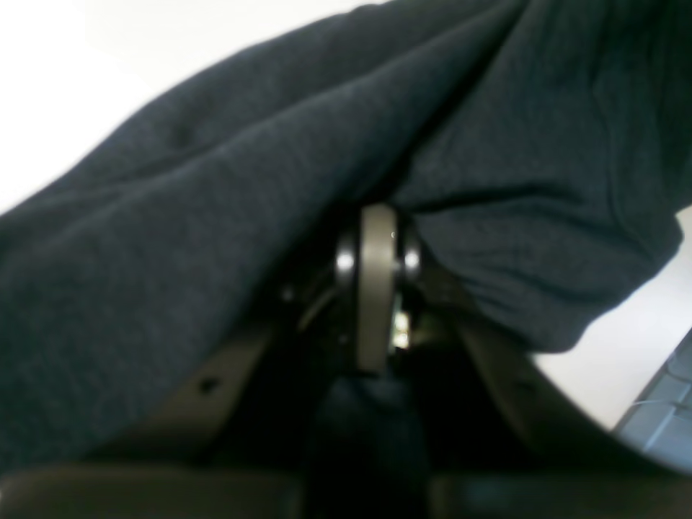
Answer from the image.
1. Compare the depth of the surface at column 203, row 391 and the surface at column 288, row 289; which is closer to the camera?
the surface at column 203, row 391
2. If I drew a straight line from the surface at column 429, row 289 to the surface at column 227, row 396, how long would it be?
1.9 inches
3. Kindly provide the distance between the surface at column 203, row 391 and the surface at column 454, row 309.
2.0 inches
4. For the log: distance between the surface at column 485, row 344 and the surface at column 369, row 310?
1.2 inches
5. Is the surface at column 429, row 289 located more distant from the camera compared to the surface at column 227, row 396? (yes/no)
yes
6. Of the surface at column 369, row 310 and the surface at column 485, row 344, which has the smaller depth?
the surface at column 485, row 344
